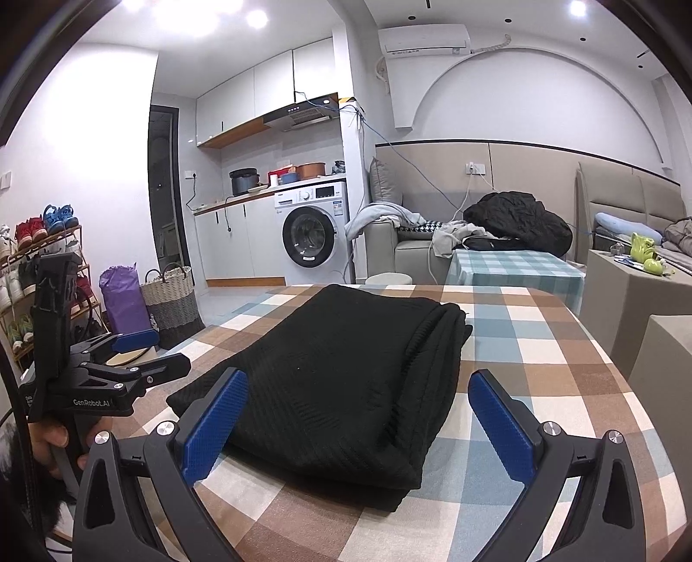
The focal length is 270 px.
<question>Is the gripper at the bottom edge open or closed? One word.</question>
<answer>Open</answer>
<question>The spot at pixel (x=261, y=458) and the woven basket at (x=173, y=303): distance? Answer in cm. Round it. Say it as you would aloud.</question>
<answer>one hundred sixty-nine centimetres</answer>
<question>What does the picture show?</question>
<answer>A gripper's view of a folded black cloth on a checked tablecloth, with another hand-held gripper at the left and a home with a washing machine, kitchen cabinets and a sofa behind.</answer>
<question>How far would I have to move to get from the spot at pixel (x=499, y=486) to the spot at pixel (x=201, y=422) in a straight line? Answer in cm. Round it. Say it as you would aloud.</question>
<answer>twenty centimetres</answer>
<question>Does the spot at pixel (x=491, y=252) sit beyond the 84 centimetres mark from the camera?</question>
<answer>yes</answer>
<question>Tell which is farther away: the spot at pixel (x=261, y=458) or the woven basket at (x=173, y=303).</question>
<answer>the woven basket at (x=173, y=303)</answer>
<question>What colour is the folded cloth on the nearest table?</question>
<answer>Black</answer>
